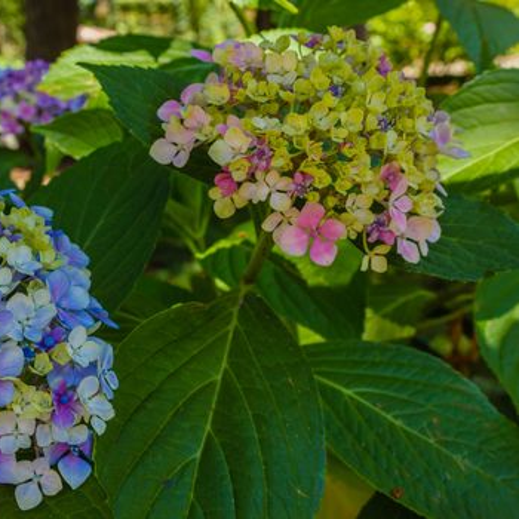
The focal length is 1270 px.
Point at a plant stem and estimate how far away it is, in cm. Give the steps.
Location: (257, 248)
Endpoints: (251, 285), (261, 209)
Apparent size = sqrt((261 - 251)**2 + (285 - 209)**2) = 77 px
Actual size ~ 3.9 cm
Depth = focal length * actual size / apparent size = 1270 * 3.9 / 77 = 64.3 cm
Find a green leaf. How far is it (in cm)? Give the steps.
Location: (111, 214)
Endpoints: (110, 146), (113, 309)
Apparent size = sqrt((113 - 110)**2 + (309 - 146)**2) = 163 px
Actual size ~ 8.3 cm
Depth = focal length * actual size / apparent size = 1270 * 8.3 / 163 = 64.7 cm
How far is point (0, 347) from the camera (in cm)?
50.2
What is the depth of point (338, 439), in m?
0.631
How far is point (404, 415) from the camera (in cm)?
63.3
